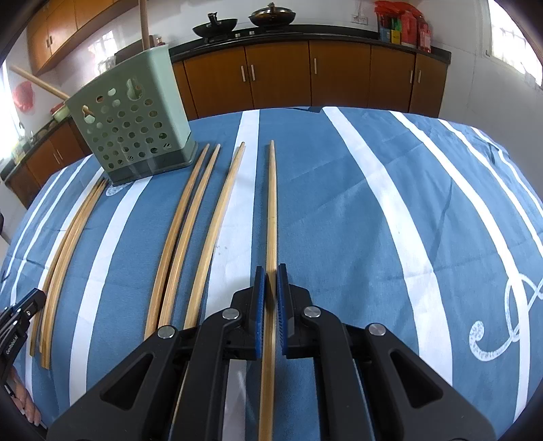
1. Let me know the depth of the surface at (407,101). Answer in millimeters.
1137
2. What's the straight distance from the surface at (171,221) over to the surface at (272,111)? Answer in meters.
0.237
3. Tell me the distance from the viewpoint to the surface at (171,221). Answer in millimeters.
171
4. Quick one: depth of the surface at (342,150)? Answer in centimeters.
21.5
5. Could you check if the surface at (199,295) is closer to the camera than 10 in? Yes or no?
Yes
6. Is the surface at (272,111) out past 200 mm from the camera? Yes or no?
Yes
